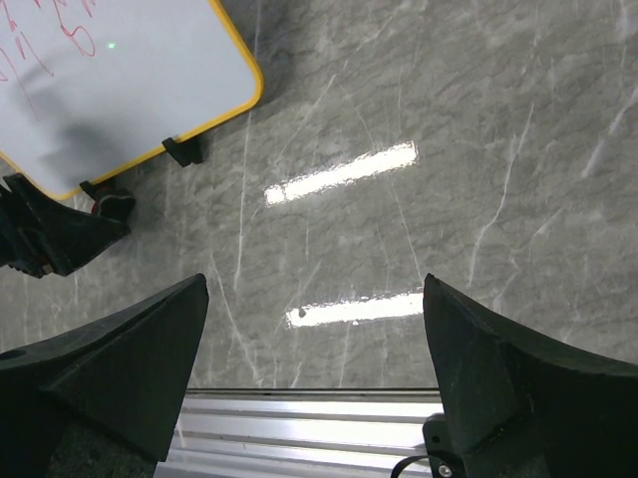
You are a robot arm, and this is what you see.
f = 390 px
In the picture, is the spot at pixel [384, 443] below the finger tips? Yes.
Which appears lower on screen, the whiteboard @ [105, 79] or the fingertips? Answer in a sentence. In the photo, the fingertips appear lower than the whiteboard @ [105, 79].
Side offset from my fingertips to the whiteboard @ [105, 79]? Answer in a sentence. The side-to-side move that centers the gripper on the whiteboard is 19.4 cm left.
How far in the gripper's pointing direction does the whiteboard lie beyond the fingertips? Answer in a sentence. The remaining forward travel before the fingers are even with the whiteboard is 24.5 cm.
